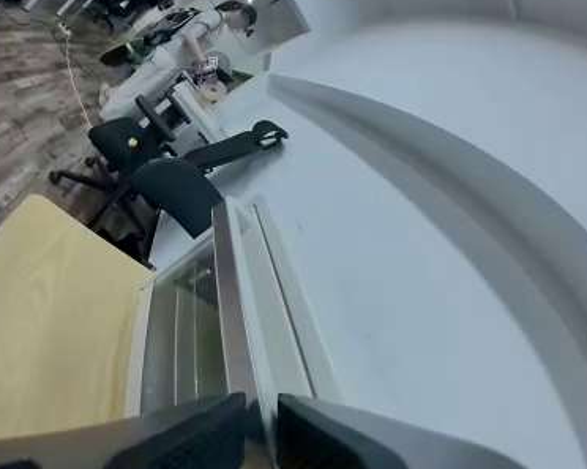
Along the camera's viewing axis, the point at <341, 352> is 53.0 centimetres out.
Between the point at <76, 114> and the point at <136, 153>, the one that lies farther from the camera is the point at <76, 114>.
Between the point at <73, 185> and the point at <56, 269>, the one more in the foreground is the point at <56, 269>.
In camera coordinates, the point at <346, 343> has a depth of 54.1 centimetres.
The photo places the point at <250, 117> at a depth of 210.3 centimetres.
